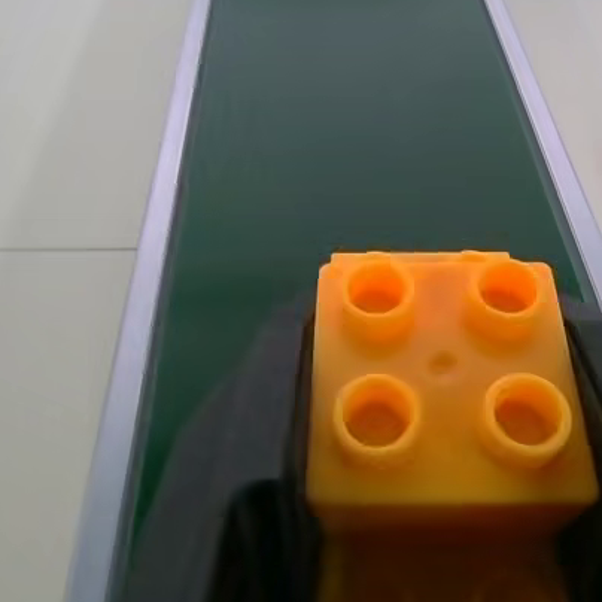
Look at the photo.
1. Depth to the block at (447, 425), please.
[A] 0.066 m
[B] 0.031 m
A
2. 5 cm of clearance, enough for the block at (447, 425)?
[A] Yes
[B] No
A
